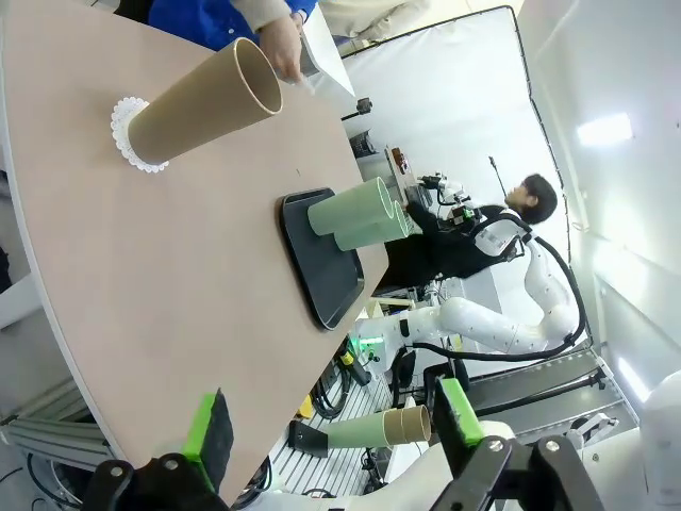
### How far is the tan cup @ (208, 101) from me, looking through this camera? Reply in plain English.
It's roughly 0.320 m from the lens.

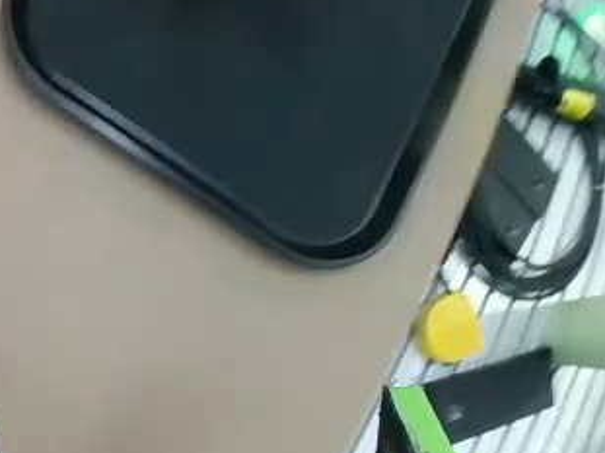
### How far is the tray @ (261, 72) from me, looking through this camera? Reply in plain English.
It's roughly 0.405 m from the lens.

